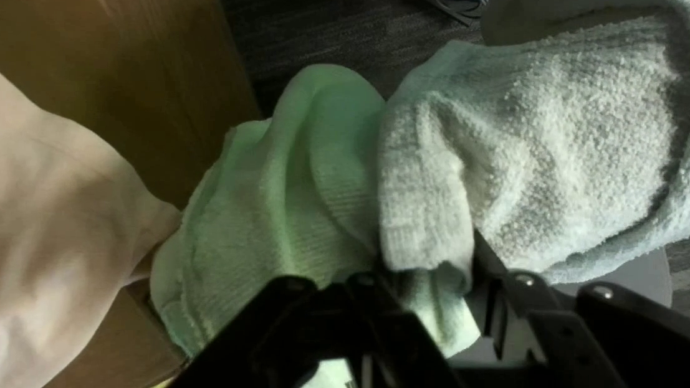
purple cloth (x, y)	not found
the white cloth seen at (429, 220) camera range	6 inches
